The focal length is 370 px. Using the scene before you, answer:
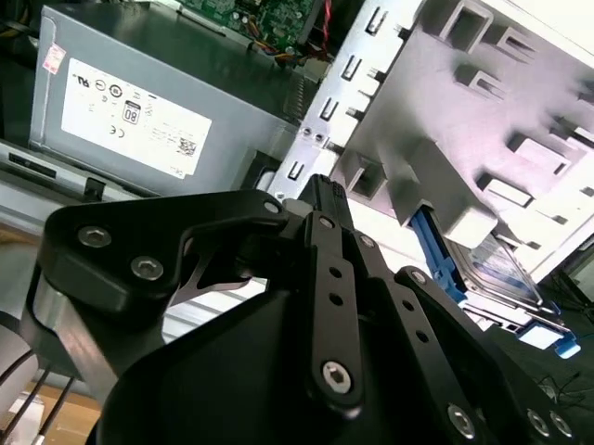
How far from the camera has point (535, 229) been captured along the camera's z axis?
0.418m

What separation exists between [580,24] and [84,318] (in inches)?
16.16

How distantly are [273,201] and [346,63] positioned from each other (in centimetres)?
9.0

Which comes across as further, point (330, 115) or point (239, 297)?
point (239, 297)

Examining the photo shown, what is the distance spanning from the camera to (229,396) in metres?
0.060

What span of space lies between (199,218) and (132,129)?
0.459 feet

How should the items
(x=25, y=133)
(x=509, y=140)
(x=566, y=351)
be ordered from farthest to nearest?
(x=509, y=140)
(x=566, y=351)
(x=25, y=133)

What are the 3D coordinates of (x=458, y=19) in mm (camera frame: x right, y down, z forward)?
(131, -162, 292)

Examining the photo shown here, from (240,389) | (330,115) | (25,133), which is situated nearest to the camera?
(240,389)

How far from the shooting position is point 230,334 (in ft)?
0.236

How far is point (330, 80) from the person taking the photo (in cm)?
17.5

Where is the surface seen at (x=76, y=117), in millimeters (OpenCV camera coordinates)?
(-123, -58, 204)

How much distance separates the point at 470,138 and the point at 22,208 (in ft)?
1.645

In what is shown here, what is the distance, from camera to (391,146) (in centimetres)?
36.6

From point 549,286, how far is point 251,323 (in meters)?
1.641

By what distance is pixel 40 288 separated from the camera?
2.99 inches

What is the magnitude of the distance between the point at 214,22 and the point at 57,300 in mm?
295

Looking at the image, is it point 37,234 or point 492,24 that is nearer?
point 492,24

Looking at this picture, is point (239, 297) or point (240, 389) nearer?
point (240, 389)

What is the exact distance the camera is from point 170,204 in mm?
95

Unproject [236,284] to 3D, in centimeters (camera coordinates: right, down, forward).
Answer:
(-1.8, 1.9, 11.0)

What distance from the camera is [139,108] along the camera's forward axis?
200 millimetres

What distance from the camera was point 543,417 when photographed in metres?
0.080
